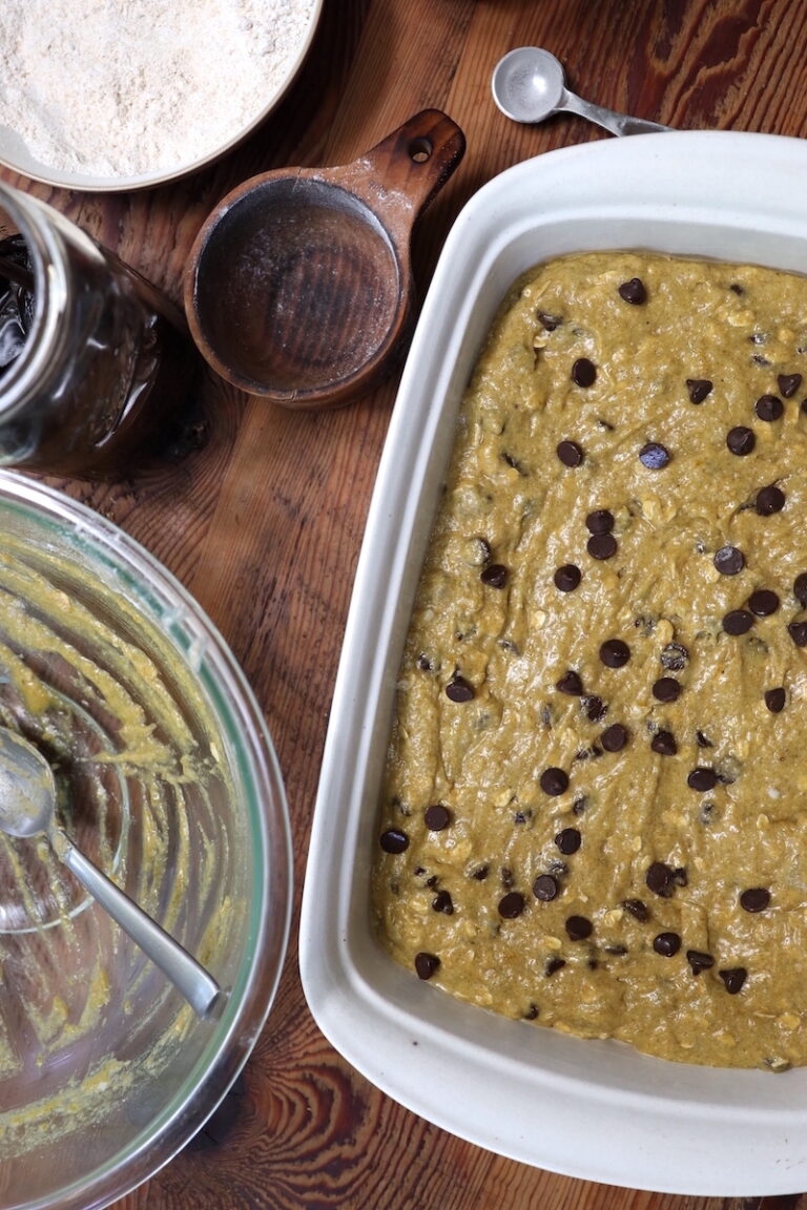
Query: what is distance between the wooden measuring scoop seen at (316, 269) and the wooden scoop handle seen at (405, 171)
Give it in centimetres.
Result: Around 5.4 centimetres.
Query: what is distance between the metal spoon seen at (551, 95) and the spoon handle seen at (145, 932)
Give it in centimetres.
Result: Around 35.0 centimetres.
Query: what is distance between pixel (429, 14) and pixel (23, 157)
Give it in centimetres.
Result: Around 16.9 centimetres.
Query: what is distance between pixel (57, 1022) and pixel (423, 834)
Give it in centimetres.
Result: Around 17.9 centimetres.
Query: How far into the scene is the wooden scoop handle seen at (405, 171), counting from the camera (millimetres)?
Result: Around 577 millimetres.
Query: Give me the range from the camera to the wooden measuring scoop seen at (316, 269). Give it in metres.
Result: Around 0.606 metres.
